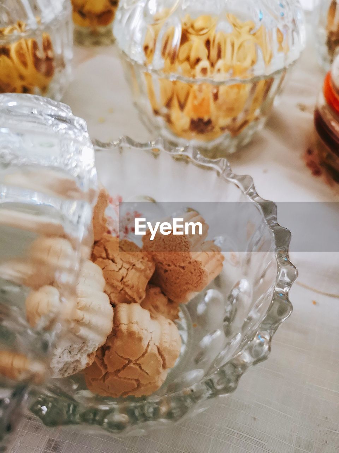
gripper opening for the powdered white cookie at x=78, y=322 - 35 mm
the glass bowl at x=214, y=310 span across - 131 mm
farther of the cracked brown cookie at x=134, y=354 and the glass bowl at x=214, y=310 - The glass bowl
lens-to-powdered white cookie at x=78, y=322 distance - 243 mm
